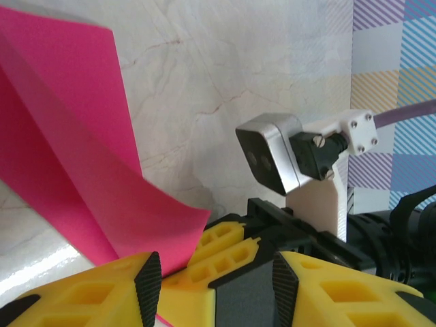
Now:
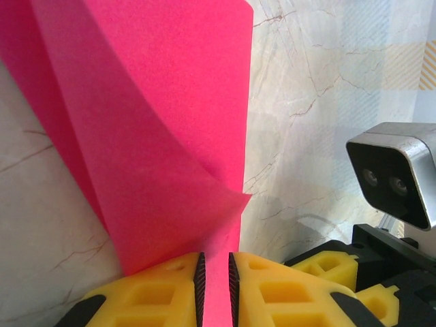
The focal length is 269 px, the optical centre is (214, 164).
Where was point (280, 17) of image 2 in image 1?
[178, 42]
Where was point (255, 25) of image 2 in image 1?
[154, 45]
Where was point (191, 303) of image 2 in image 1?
on the gripper
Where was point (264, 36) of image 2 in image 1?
[164, 53]
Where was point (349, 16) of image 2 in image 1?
[250, 45]
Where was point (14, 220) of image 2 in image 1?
out of view
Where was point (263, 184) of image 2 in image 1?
[173, 161]
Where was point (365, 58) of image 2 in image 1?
[275, 79]
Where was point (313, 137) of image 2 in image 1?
[222, 133]
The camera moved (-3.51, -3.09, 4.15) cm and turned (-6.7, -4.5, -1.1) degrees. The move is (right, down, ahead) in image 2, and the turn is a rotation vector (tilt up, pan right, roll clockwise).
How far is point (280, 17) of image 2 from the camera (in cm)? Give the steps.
In image 1: (178, 42)
Lens distortion: small
With the camera's turn undone = (178, 42) rotated by (6.7, 4.5, 1.1) degrees = (201, 2)
Shift in x = 201 − 280 = -79 px
Pixels from centre = 201 − 214 = -13 px
Depth = (focal length × move right − pixels from centre × move ahead) ÷ shift = (269 × (-3.51) − (-13) × 4.15) ÷ (-79) = (-944.19 − (-53.95)) ÷ (-79) = -890.24 ÷ (-79) = 11.3 cm
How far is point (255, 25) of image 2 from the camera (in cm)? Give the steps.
In image 1: (154, 45)
Lens distortion: small
With the camera's turn undone = (154, 45) rotated by (6.7, 4.5, 1.1) degrees = (176, 6)
Shift in x = 176 − 255 = -79 px
Pixels from centre = 176 − 214 = -38 px
Depth = (focal length × move right − pixels from centre × move ahead) ÷ shift = (269 × (-3.51) − (-38) × 4.15) ÷ (-79) = (-944.19 − (-157.7)) ÷ (-79) = -786.49 ÷ (-79) = 10.0 cm
